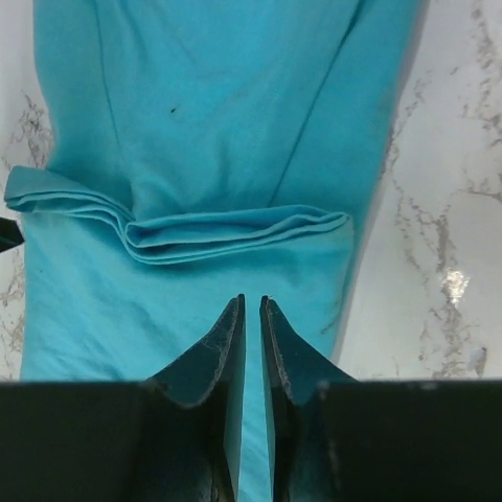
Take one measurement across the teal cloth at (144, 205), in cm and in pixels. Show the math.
Real size ≈ 20.3 cm
Endpoints: (10, 174), (354, 256)
Size in pixels = √((354 - 10)² + (256 - 174)²) = 354 px
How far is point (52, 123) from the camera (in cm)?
23.7
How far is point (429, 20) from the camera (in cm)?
18.1
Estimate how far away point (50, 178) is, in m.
0.230
